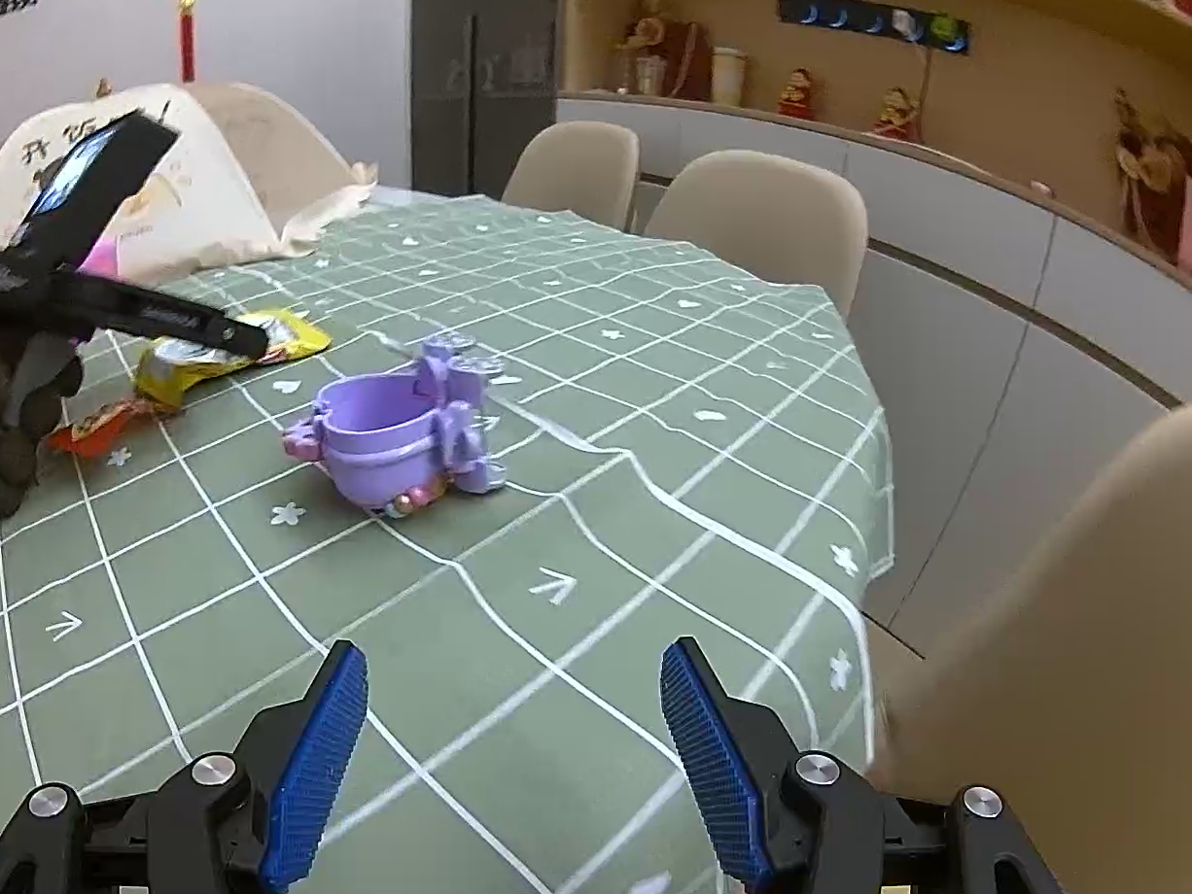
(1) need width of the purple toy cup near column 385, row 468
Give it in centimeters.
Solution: 4.0 cm.
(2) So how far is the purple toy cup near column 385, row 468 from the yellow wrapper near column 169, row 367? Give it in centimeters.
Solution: 17.2 cm.
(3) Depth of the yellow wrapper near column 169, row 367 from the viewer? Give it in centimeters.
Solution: 27.9 cm.
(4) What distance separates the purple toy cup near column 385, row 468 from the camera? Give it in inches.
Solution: 8.0 in.
